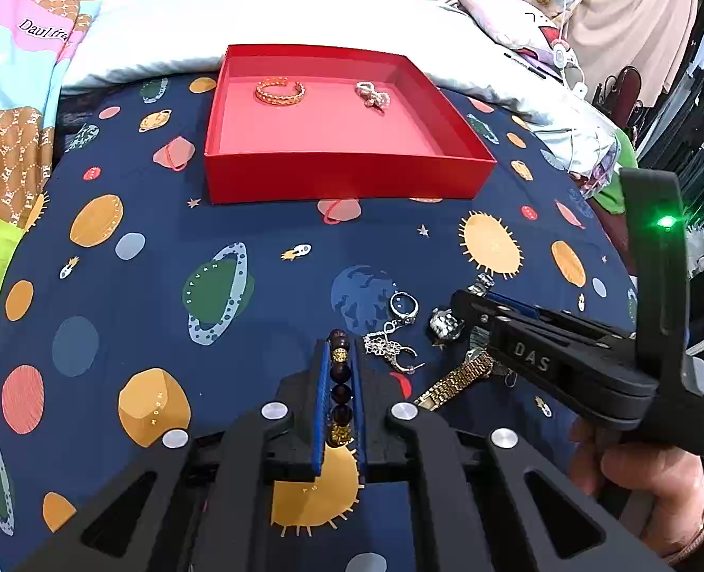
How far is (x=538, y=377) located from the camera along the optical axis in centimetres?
11.4

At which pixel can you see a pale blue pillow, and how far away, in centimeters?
(287,11), 43.0 centimeters

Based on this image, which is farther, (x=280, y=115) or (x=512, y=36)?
(x=512, y=36)

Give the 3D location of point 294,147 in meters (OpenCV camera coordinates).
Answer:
(-0.053, -0.128, 0.279)

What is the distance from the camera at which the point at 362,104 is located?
34.6 centimetres

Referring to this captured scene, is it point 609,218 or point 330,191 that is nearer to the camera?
point 330,191

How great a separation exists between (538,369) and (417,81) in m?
0.369

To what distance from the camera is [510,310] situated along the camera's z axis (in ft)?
0.538

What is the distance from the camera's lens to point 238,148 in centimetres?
26.3

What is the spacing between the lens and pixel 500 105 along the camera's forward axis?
18.32 inches

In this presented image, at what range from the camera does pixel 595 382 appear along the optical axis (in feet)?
0.301

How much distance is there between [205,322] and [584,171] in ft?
2.472

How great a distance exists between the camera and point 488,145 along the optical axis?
0.367m

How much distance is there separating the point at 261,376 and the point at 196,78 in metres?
0.375

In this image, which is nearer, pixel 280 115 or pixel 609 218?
pixel 280 115

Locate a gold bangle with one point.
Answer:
(280, 91)

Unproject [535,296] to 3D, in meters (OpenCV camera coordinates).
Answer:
(0.162, 0.012, 0.255)

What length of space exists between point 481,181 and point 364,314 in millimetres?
169

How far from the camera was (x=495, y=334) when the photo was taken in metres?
0.135
